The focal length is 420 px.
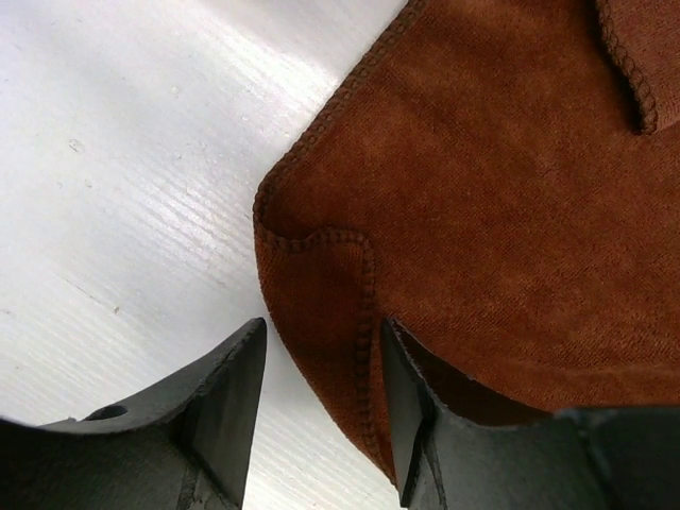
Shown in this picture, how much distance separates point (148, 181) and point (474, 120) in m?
0.119

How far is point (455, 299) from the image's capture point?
0.529ft

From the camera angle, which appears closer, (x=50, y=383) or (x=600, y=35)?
(x=600, y=35)

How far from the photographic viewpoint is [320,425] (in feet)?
0.565

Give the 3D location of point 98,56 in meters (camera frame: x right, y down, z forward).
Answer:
(-0.084, -0.068, 0.139)

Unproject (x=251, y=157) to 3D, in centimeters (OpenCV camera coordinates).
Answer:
(-3.4, -3.6, 14.8)

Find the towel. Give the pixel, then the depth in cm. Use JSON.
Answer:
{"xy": [511, 213], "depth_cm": 15.5}

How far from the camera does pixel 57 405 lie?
0.167 metres

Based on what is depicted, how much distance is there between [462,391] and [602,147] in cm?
11.8

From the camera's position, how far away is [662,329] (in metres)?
0.167

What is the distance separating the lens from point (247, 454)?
117 mm

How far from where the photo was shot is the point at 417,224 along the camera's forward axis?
0.155 metres

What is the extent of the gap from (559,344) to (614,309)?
26 millimetres

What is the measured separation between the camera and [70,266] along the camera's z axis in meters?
0.155

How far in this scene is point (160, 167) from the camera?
0.483 feet

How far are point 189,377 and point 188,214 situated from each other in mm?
76

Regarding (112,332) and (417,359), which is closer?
(417,359)
